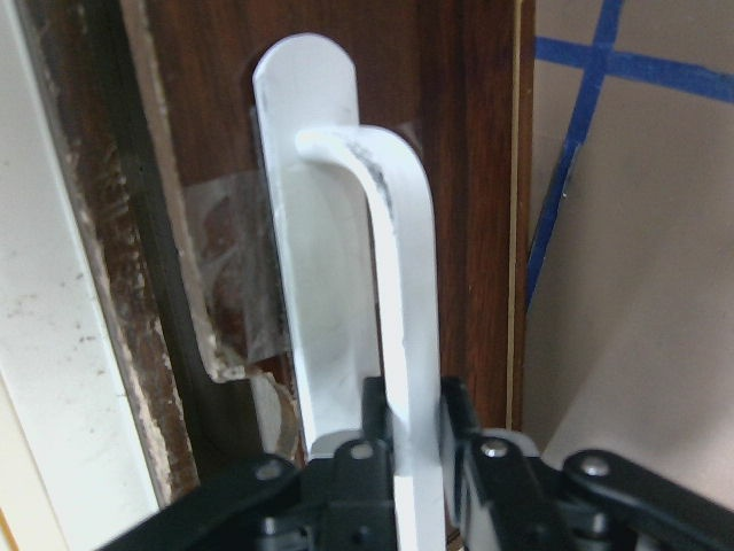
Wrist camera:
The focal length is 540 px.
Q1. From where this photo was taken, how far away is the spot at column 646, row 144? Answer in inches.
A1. 8.9 inches from the camera.

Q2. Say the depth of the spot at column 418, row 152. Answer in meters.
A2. The camera is 0.215 meters from the spot at column 418, row 152.

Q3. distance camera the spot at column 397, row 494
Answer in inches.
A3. Around 5.6 inches.

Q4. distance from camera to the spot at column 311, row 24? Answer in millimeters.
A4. The depth is 132 millimeters.

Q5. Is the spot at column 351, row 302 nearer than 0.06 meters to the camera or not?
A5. no

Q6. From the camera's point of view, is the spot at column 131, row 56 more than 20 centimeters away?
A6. no

